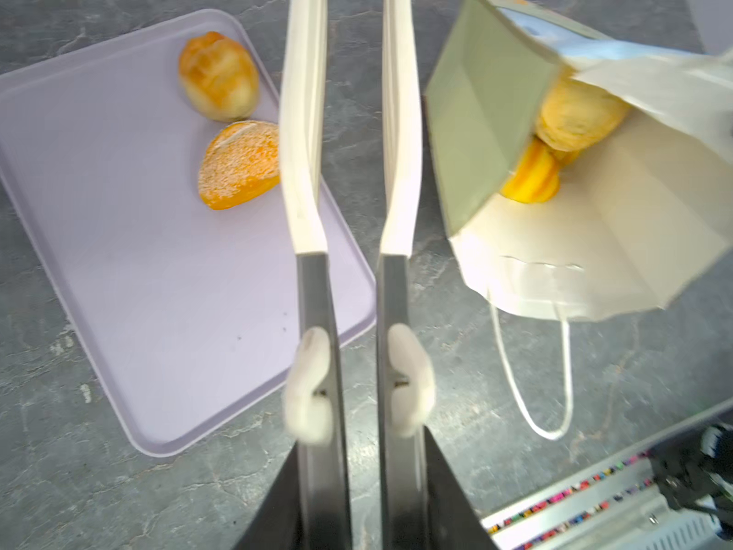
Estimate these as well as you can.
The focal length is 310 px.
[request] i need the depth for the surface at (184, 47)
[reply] Estimated at 306 mm.
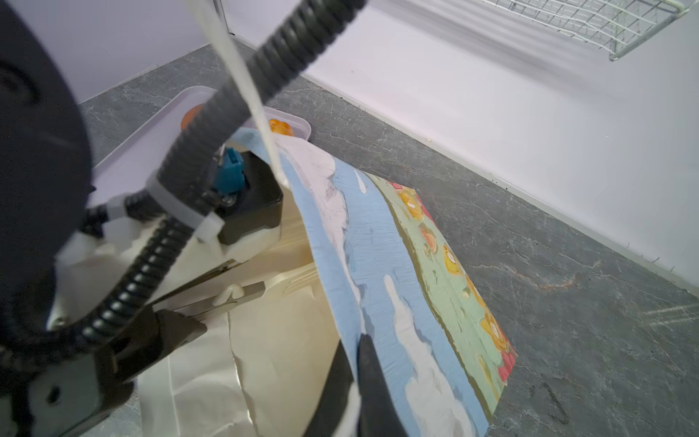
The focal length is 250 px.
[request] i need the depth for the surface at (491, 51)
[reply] Estimated at 390 mm.
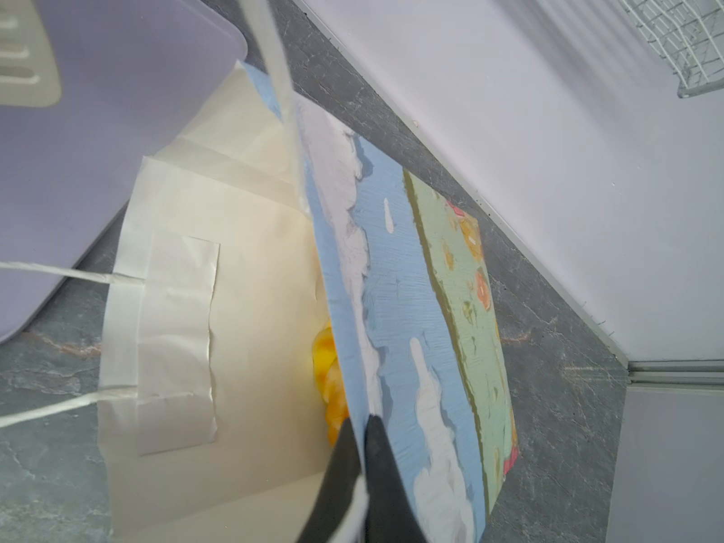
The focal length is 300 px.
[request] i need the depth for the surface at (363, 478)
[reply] Estimated at 70 mm.
